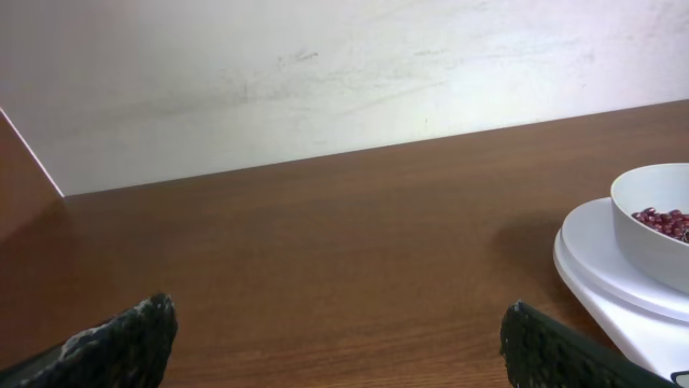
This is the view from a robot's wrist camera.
Is the bowl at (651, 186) positioned to the left or right of the gripper in this frame? right
how much further does the gripper need to advance to be level with the scale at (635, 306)
Answer in millimetres. Number only. 113
How far to go forward till I'm level with the bowl? Answer in millimetres. Number only. 192
Please say whether the scale lies to the right of the robot's hand. (Y/N) Y
